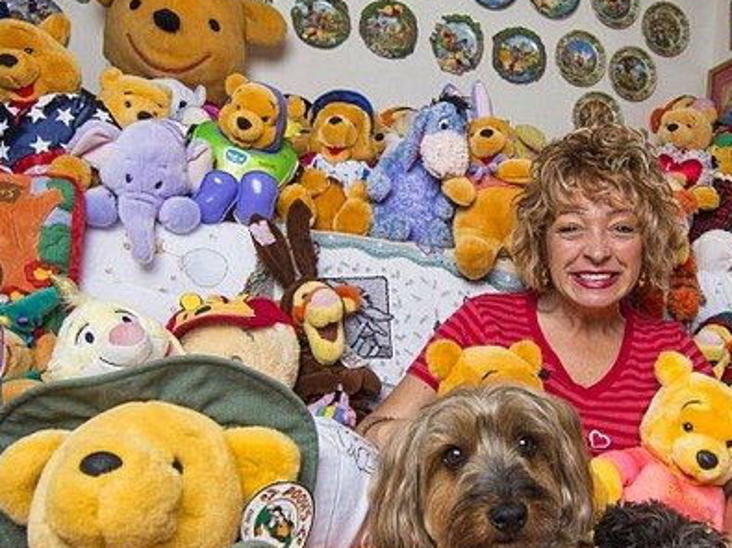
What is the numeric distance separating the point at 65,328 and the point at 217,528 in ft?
2.21

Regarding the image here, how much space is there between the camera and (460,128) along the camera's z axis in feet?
6.33

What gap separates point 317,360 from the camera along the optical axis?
148 cm

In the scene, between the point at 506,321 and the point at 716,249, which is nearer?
the point at 506,321

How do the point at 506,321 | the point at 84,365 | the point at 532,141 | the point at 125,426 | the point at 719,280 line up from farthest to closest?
the point at 532,141, the point at 719,280, the point at 506,321, the point at 84,365, the point at 125,426

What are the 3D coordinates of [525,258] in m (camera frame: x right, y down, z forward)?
(0.41, -0.03, 1.50)

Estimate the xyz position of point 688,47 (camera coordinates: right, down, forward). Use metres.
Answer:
(1.63, -1.12, 2.98)

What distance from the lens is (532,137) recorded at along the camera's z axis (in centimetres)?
226

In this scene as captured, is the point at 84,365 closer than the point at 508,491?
No

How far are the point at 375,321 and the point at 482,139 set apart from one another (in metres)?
0.67

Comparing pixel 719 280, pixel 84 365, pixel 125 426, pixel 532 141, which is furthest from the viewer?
pixel 532 141

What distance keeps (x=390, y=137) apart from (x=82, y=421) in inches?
57.5

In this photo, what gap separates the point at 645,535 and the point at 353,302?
2.94 ft

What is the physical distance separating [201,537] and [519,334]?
891 millimetres

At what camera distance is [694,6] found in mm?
2984

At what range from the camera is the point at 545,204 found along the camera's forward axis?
1435 millimetres

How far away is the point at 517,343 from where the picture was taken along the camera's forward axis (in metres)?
1.33

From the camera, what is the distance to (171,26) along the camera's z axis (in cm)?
210

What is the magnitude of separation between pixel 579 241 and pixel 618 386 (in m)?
0.33

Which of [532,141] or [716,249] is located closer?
[716,249]

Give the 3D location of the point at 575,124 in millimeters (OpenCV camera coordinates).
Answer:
(996, -680, 2819)

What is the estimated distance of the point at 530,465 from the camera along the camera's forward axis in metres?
0.86

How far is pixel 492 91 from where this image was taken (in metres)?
2.77
